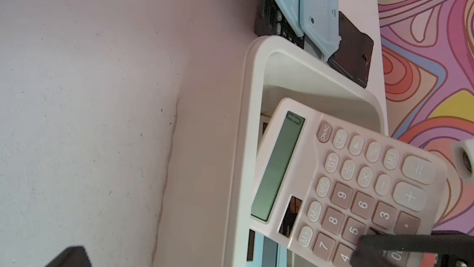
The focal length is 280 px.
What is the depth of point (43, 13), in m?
0.245
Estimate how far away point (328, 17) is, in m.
0.457
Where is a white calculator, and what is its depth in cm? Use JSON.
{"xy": [343, 183], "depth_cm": 25.1}
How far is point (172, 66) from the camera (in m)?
0.319
